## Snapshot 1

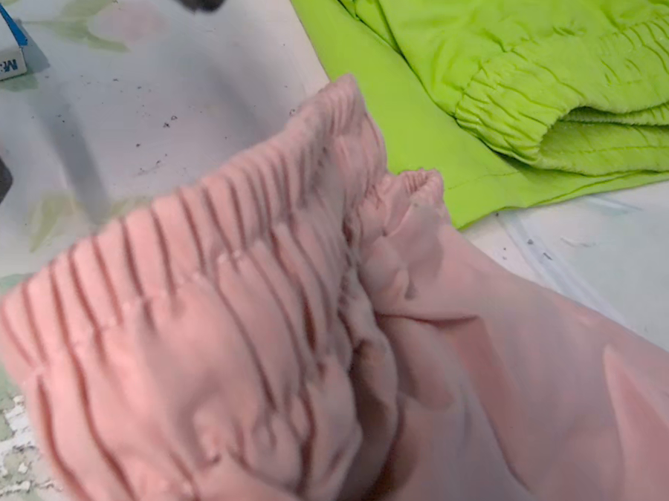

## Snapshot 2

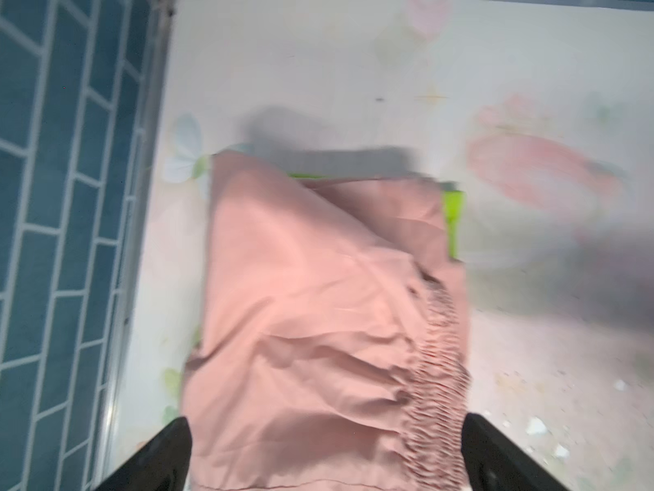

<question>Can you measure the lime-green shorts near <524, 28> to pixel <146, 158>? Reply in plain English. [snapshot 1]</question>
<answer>Close to 207 mm.</answer>
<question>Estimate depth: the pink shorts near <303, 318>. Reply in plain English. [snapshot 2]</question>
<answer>The camera is 260 mm from the pink shorts near <303, 318>.</answer>
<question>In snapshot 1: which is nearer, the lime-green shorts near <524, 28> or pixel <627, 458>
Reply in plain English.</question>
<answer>Pixel <627, 458> is in front.</answer>
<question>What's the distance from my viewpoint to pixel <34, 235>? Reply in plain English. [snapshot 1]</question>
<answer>The depth is 187 mm.</answer>
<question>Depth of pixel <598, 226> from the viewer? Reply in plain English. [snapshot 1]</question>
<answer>It's roughly 281 mm from the lens.</answer>
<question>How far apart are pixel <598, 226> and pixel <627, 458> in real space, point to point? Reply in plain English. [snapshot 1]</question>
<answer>My estimate is 120 mm.</answer>
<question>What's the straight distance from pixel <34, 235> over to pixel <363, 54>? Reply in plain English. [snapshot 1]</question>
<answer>About 193 mm, straight-line.</answer>
